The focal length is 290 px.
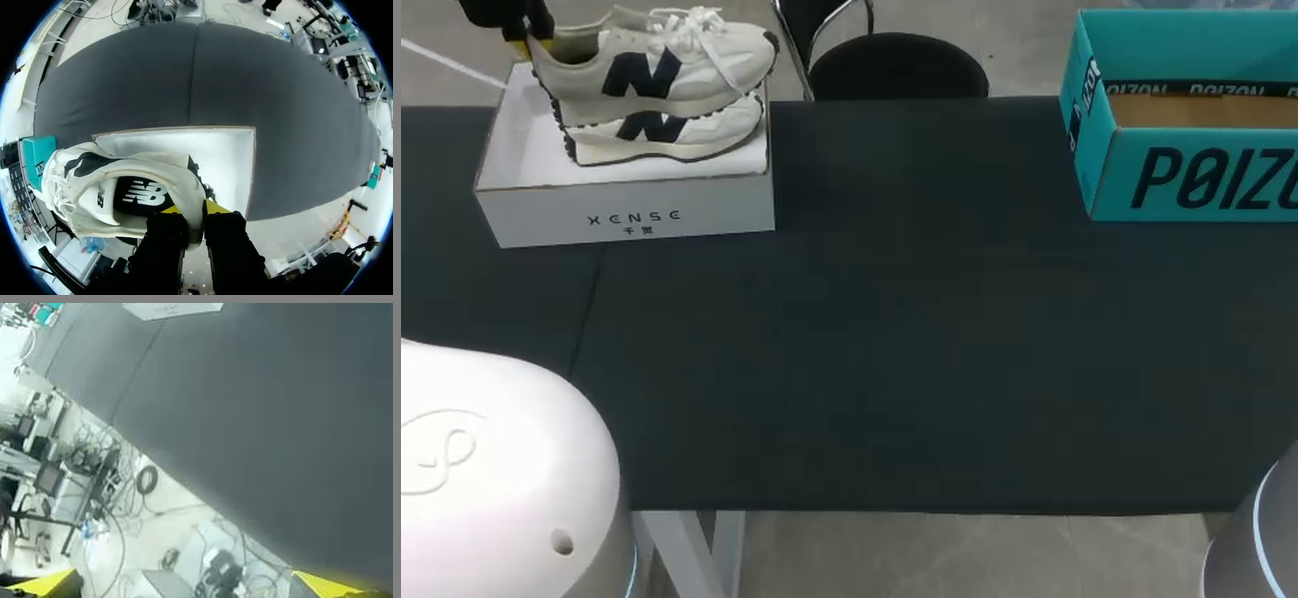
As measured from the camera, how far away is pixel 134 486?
6.370 ft

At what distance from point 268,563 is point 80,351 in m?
1.303

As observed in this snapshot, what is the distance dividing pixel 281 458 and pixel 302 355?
0.635ft

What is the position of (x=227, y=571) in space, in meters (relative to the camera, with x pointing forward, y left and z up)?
(1.126, -0.131, -0.502)

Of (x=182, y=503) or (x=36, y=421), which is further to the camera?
(x=36, y=421)

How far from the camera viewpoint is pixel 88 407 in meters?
1.009

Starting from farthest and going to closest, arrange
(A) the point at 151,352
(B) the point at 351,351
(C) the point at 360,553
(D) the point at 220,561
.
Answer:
(D) the point at 220,561, (A) the point at 151,352, (B) the point at 351,351, (C) the point at 360,553

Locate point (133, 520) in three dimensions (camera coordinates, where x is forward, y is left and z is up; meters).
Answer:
(1.850, 0.423, -0.465)

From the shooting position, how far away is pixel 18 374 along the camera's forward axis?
11.797 feet

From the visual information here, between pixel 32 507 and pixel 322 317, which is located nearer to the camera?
pixel 322 317

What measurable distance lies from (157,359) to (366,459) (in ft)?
2.007

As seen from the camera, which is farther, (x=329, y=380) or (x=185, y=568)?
(x=185, y=568)

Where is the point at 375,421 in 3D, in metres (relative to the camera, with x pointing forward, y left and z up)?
(0.360, -0.261, 0.047)

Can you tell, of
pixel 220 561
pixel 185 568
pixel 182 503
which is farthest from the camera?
pixel 182 503

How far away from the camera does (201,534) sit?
136.3 centimetres

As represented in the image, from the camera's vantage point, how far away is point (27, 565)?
2.926 m

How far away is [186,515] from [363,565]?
4.269ft

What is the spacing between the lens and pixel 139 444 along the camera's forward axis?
0.711 metres

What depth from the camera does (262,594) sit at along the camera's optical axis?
3.339 feet

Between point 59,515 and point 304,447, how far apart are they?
2.128 meters

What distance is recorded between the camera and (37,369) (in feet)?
6.552

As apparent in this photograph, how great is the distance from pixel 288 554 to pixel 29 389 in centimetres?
455.0

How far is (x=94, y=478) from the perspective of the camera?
2.137 m
